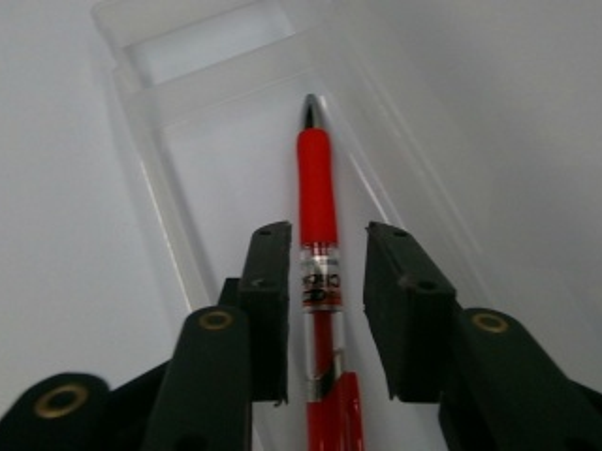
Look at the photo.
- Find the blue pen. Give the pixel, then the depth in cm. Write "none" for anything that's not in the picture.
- none
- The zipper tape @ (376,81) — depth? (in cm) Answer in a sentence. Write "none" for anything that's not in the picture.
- none
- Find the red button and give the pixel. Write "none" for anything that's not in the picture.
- none
- Which sits in front relative to the camera, point (298,374) or the red pen @ (316,198)? Answer in a sentence. Write "none" for anything that's not in the picture.
- Point (298,374) is nearer the lens.
- Find the distance between point (245,339) and point (301,215). (in cm) Tell me briefly.
- Around 6.6 centimeters.
